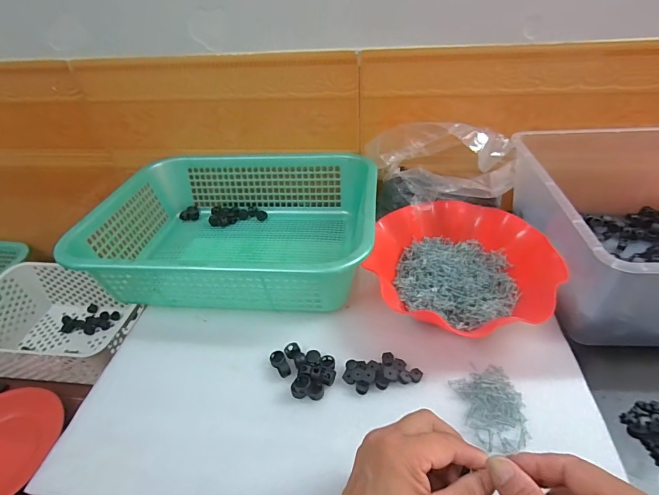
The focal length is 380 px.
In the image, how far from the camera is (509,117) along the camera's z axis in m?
0.576

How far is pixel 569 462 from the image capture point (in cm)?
25.1

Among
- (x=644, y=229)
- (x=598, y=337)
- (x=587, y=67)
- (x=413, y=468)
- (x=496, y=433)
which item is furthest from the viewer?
(x=644, y=229)

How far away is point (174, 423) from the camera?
1.285ft

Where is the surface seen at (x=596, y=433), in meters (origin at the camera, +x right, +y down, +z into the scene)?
(0.242, 0.168, 0.349)

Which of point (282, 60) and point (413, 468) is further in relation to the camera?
point (282, 60)

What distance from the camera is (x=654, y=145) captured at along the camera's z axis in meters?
0.574

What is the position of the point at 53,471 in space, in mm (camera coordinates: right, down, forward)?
(-257, 209, 359)

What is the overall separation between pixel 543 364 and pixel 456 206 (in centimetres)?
23.3

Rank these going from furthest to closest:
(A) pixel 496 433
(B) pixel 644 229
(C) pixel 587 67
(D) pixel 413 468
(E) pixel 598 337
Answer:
(B) pixel 644 229, (C) pixel 587 67, (E) pixel 598 337, (A) pixel 496 433, (D) pixel 413 468

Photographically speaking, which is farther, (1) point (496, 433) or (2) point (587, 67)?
(2) point (587, 67)

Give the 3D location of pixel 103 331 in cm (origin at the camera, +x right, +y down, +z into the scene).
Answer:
(-45.5, 16.9, 77.3)

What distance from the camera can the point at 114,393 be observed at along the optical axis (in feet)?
1.352

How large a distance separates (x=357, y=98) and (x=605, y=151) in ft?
1.380

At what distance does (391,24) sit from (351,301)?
3.079ft

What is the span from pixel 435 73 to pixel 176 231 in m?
0.480

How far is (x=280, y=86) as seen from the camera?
0.580 metres

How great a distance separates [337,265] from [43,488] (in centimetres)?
34.0

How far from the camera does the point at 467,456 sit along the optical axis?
26.7cm

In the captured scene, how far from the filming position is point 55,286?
82.2 cm

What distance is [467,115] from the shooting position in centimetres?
57.9

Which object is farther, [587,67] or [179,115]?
[179,115]

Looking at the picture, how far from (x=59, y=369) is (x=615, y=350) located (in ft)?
2.826
